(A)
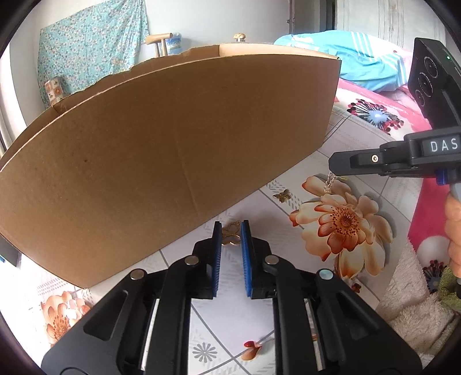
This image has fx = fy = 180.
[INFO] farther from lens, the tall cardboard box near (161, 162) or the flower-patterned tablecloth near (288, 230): the flower-patterned tablecloth
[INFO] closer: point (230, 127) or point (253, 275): point (253, 275)
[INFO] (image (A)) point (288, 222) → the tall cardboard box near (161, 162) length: 11 centimetres
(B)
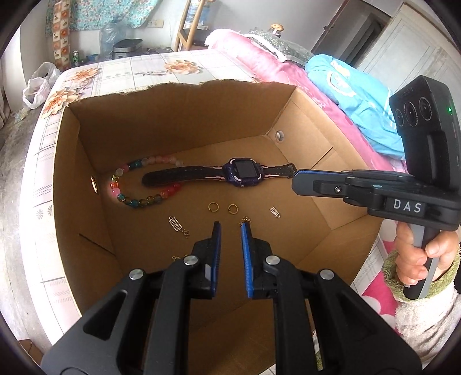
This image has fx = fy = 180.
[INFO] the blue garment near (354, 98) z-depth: 48 centimetres
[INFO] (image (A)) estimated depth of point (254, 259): 8 centimetres
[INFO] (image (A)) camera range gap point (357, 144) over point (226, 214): 5 centimetres
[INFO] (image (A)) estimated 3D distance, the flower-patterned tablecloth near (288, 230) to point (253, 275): 7 centimetres
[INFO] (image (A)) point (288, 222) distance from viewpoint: 14 centimetres
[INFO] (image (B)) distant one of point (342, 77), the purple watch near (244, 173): point (342, 77)
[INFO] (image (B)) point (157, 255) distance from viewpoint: 16 centimetres
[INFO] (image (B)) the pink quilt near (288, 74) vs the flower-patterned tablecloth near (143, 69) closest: the flower-patterned tablecloth
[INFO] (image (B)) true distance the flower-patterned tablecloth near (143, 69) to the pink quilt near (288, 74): 44 centimetres
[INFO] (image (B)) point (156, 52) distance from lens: 126 centimetres
